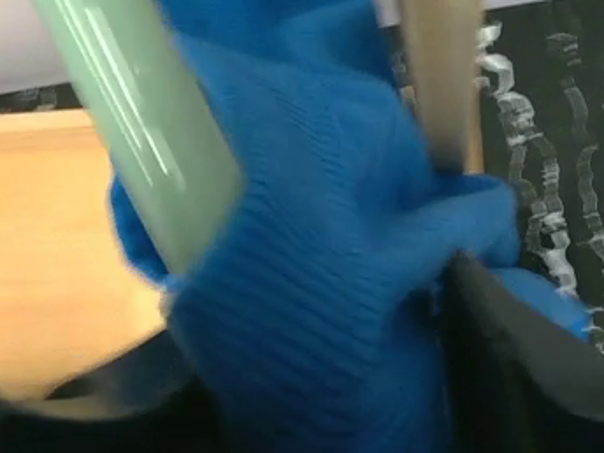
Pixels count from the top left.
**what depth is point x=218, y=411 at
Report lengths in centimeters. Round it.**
8 cm.

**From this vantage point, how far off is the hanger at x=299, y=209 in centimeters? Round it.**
Hanger not found.

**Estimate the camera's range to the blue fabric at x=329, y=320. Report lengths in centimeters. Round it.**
9 cm.

